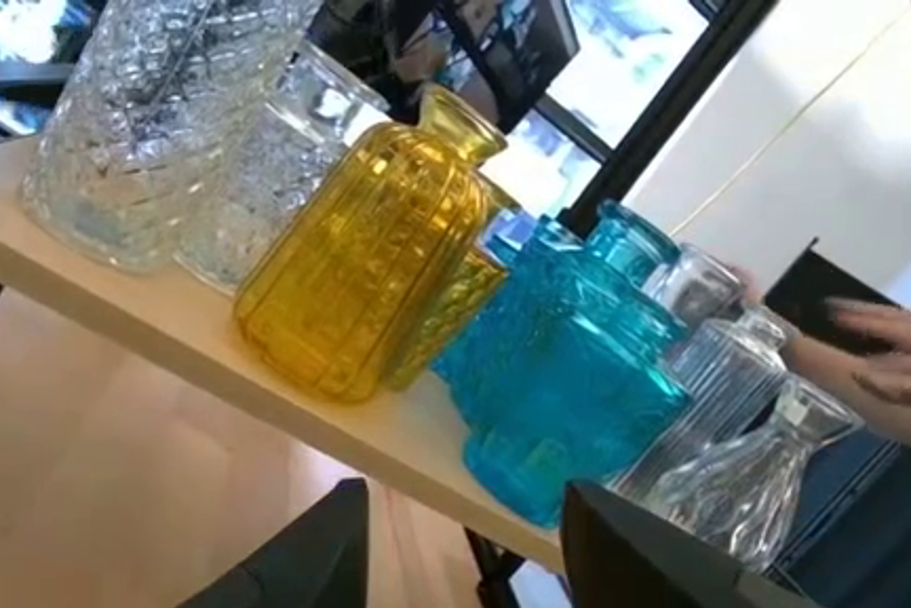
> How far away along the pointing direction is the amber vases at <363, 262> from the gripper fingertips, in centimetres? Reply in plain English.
The along-axis distance from the fingertips to the amber vases at <363, 262> works out to 15.0 centimetres.
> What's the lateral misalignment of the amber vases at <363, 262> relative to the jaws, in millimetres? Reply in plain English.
The left/right displacement of the amber vases at <363, 262> relative to the tool tip is 24 millimetres left.
